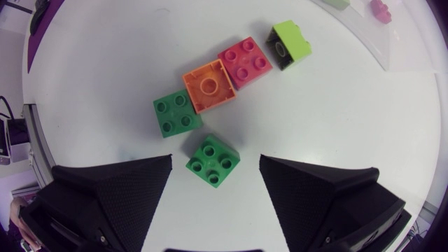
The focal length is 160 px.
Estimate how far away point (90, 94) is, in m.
0.148
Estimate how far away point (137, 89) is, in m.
0.142
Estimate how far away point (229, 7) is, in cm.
13.0
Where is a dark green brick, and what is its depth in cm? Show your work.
Pixel: (212, 162)
Edge pixels: (197, 149), (229, 172)
Apparent size = √((229 - 197)² + (172 - 149)²) = 39 px
Actual size ≈ 3.1 cm
Distance = focal length · actual size / apparent size = 160 · 3.1 / 39 = 12.7 cm
